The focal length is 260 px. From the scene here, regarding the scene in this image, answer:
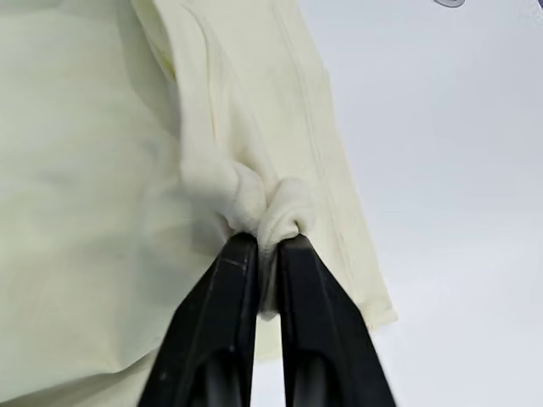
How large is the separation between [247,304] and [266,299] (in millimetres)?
18

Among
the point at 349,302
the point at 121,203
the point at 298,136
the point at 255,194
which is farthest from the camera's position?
the point at 298,136

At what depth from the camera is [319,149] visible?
0.170 metres

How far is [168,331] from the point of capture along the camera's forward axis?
2.30 inches

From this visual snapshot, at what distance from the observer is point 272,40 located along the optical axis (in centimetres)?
17.8

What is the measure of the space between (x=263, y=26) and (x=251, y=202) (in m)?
0.160

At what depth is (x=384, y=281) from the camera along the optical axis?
0.159 metres

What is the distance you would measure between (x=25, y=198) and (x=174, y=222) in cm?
7.4

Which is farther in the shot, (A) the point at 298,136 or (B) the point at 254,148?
(A) the point at 298,136

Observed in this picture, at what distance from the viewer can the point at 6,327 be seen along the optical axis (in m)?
0.110

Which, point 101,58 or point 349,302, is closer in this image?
point 349,302

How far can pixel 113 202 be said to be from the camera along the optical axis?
4.91 inches

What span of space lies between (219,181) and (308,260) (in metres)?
0.043

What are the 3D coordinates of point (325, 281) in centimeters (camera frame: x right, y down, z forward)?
(1.4, 1.6, 6.6)

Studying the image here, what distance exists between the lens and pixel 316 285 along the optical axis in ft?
0.213

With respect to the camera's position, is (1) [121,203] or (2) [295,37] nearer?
(1) [121,203]

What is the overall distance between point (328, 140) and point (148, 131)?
0.112m

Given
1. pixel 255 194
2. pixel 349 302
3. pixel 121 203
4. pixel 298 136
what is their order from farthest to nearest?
pixel 298 136 → pixel 121 203 → pixel 255 194 → pixel 349 302

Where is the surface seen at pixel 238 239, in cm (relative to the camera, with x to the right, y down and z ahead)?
(-1.0, 0.6, 7.6)

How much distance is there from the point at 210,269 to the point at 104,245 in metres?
0.080

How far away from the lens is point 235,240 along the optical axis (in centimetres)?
7.6

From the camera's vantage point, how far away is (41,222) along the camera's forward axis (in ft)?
0.399

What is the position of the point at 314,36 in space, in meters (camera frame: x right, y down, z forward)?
(0.032, -0.134, 0.189)
